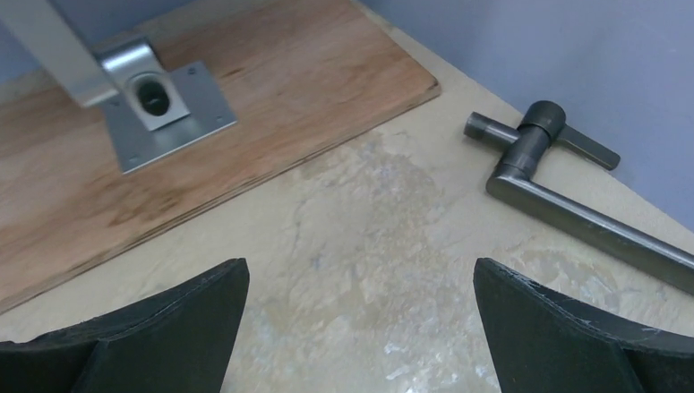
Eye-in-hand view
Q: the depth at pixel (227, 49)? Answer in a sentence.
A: I'd say 39.6 centimeters.
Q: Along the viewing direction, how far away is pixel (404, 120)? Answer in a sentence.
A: That's 33.6 centimeters.
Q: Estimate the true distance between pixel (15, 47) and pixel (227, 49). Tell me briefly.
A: Roughly 22.1 centimeters in a straight line.
